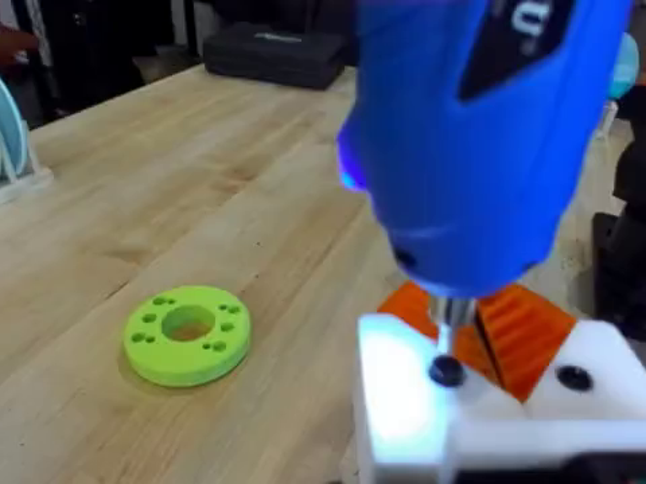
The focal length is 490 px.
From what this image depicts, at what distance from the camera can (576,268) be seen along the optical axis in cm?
48.4

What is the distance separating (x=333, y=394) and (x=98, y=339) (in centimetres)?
18.2

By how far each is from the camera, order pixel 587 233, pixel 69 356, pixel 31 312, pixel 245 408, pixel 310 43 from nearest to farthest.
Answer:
pixel 245 408 → pixel 69 356 → pixel 31 312 → pixel 587 233 → pixel 310 43

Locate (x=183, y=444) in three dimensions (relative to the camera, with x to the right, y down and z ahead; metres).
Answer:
(-0.087, 0.127, 0.308)

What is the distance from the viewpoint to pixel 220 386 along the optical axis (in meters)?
0.345

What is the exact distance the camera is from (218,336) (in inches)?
14.02

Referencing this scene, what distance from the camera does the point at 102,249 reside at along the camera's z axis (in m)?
0.466

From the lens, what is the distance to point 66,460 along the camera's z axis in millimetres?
297

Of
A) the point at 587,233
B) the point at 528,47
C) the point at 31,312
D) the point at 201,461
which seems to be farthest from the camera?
the point at 587,233

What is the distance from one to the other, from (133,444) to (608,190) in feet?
2.024

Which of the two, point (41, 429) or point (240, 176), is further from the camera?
point (240, 176)

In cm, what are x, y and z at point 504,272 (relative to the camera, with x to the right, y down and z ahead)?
(3.5, 0.6, 9.4)

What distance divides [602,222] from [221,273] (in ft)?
1.370

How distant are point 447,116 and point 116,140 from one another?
659 mm

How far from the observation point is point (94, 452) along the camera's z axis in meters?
0.302

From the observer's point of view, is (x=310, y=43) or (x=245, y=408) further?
(x=310, y=43)

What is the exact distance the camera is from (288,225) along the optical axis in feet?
1.701

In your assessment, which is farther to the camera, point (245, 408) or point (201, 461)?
point (245, 408)

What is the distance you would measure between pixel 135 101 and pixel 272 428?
62.2 centimetres

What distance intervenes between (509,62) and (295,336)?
334 millimetres

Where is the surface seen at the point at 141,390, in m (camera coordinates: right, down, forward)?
(-0.124, 0.102, 0.340)

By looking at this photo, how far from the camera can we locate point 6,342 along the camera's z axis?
1.212 feet

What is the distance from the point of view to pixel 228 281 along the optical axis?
1.436 ft
